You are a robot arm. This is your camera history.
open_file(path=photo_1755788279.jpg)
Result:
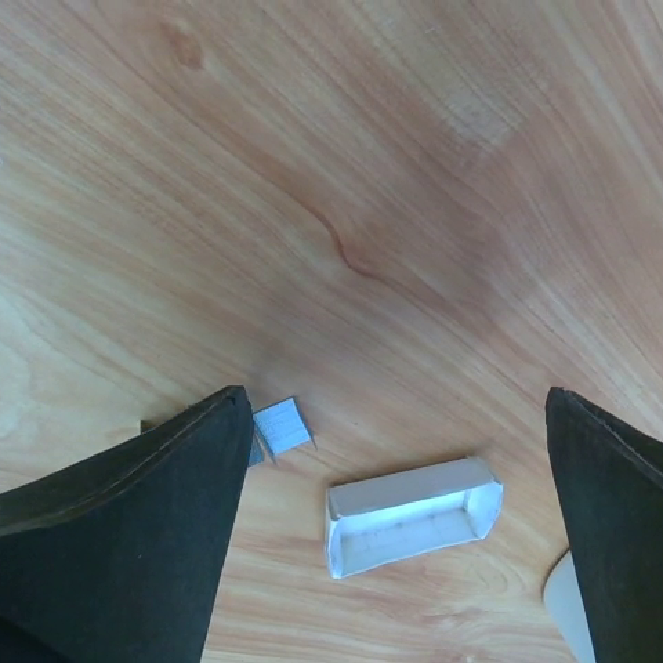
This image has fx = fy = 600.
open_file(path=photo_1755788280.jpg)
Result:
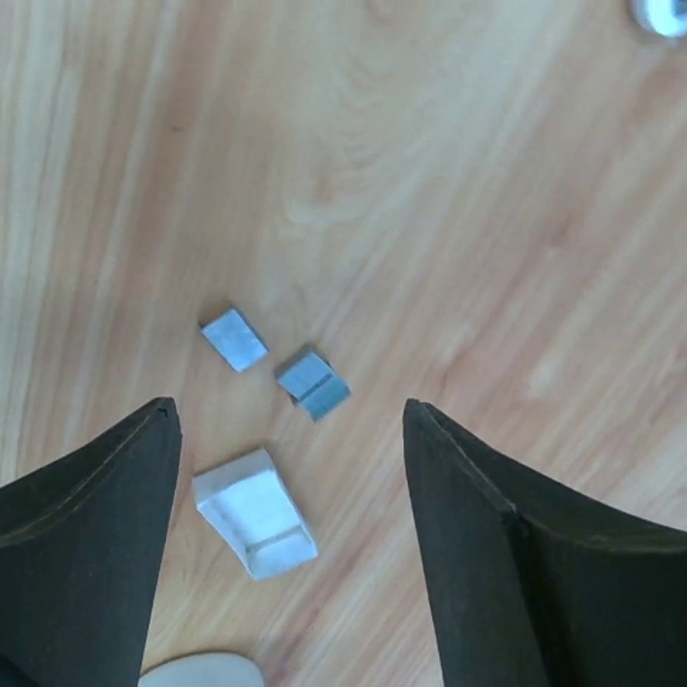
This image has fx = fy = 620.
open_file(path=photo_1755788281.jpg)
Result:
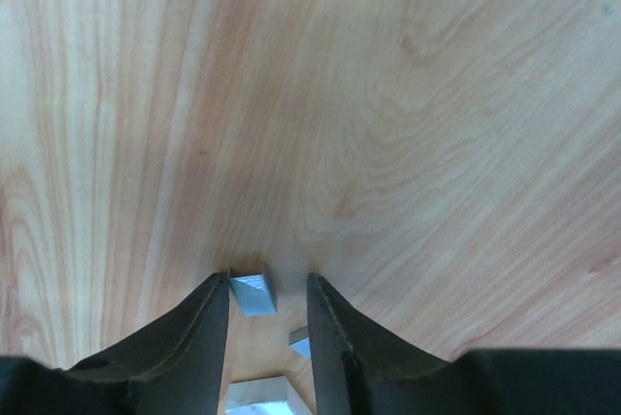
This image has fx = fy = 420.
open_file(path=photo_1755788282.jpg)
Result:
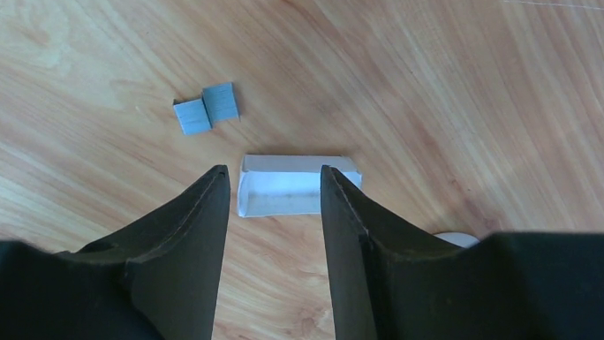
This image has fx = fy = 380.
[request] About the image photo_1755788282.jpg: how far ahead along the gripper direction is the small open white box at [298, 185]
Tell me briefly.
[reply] 1.5 centimetres or so.
